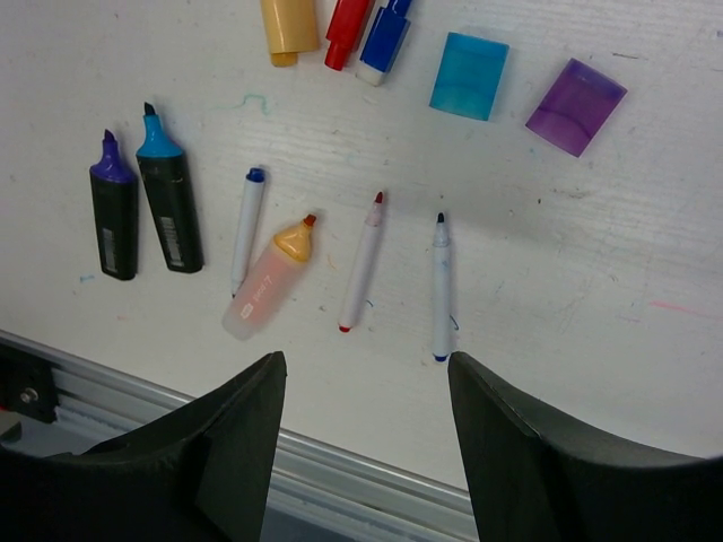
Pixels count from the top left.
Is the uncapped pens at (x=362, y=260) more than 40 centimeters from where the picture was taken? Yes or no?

no

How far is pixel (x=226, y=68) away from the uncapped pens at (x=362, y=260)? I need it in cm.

approx 12.0 centimeters

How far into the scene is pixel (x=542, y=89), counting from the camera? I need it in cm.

About 18.9 centimeters from the camera.

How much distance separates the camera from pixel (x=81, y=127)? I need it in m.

About 0.264 meters from the camera.

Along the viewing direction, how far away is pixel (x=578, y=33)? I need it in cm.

17.7 centimeters, roughly.

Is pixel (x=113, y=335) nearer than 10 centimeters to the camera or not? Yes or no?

no

